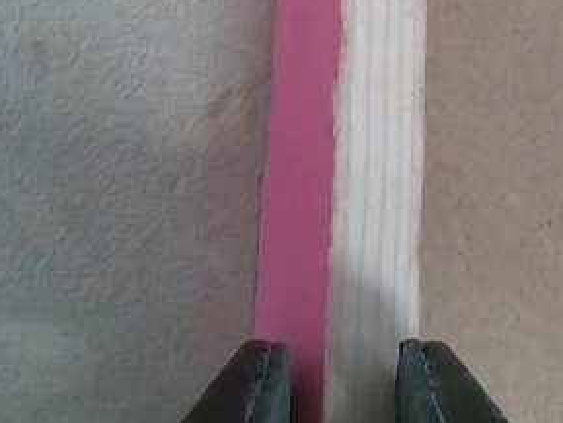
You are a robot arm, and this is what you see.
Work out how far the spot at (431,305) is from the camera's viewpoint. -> The depth of the spot at (431,305) is 11.6 centimetres.
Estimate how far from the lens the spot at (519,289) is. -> The range from the camera to the spot at (519,289) is 12.5 centimetres.
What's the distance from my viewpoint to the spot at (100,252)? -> Measured from the camera, the spot at (100,252) is 10.0 centimetres away.
